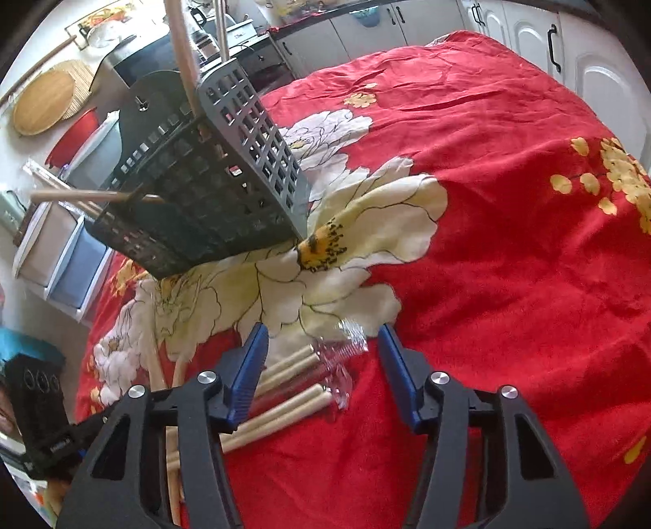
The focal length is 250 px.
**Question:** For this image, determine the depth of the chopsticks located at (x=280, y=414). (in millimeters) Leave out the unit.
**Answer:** 108

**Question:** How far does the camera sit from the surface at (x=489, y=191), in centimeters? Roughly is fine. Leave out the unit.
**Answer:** 11

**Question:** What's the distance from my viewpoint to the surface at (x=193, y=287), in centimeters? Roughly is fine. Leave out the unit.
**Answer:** 18

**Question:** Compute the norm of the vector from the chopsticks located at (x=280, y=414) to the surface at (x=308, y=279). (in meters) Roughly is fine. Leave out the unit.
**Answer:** 0.08

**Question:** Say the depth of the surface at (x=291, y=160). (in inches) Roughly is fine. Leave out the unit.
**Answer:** 7

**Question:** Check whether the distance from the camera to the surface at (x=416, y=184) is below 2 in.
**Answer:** No.

